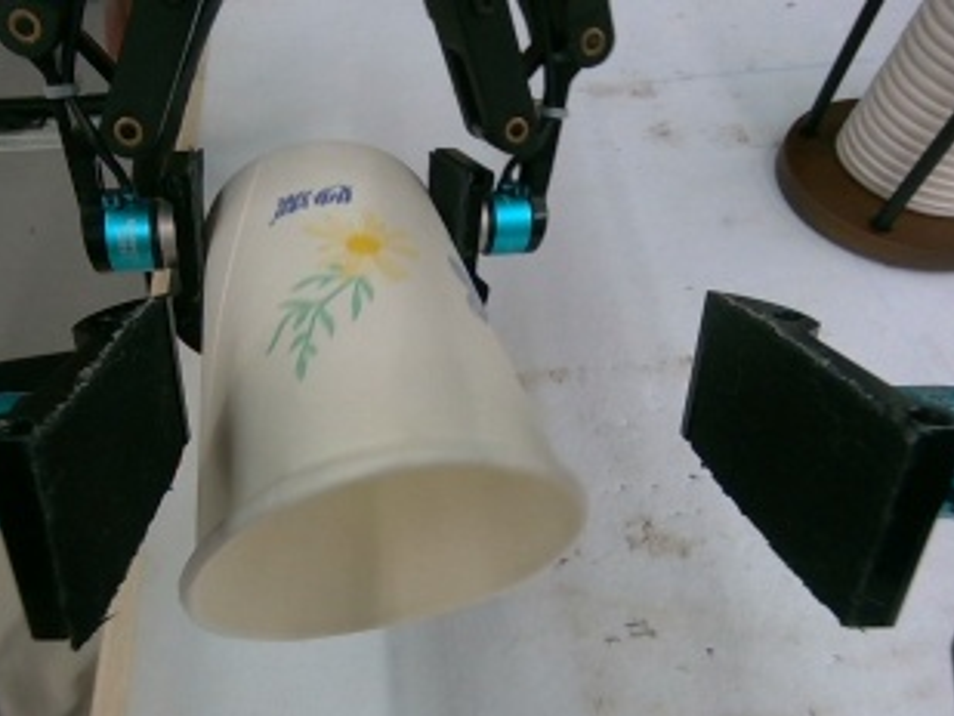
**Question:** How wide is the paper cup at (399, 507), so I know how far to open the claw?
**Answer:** roughly 2.0in

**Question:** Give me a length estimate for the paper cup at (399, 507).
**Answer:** roughly 3.5in

